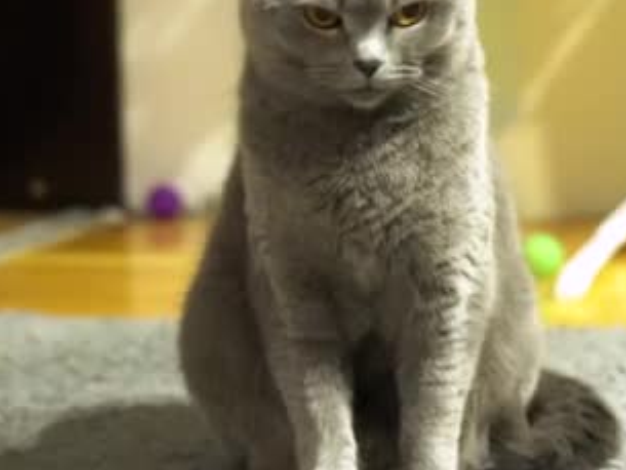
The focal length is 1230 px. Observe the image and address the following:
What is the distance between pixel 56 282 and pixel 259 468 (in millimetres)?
1057

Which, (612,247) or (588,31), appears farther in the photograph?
(588,31)

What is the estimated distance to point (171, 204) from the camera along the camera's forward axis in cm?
267

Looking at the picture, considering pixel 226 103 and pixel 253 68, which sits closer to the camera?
pixel 253 68

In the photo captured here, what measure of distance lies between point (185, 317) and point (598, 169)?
4.99 feet

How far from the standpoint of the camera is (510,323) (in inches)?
46.2

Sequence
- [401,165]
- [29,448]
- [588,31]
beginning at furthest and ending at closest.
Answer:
1. [588,31]
2. [29,448]
3. [401,165]

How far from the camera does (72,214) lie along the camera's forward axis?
2.74 m

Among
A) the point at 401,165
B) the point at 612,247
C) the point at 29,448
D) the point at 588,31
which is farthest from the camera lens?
the point at 588,31

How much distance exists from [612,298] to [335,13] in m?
1.05

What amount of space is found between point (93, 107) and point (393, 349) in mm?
1740

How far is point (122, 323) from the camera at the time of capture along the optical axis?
185 cm

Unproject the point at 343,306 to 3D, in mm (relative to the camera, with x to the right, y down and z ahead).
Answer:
(27, 64, 1096)

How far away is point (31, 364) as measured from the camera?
5.42 feet

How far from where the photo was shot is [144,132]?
2.73 metres

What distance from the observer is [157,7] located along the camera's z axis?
2677 millimetres

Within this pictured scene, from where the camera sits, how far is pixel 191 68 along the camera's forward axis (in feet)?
8.78

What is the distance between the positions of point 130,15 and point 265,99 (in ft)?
5.50

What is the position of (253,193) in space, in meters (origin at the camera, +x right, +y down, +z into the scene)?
(-0.05, -0.04, 1.10)

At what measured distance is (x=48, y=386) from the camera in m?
1.55

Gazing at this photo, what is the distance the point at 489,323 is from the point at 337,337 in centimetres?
15

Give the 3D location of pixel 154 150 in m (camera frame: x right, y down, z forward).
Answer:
(-0.35, -0.19, 2.73)

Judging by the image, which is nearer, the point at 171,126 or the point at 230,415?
the point at 230,415
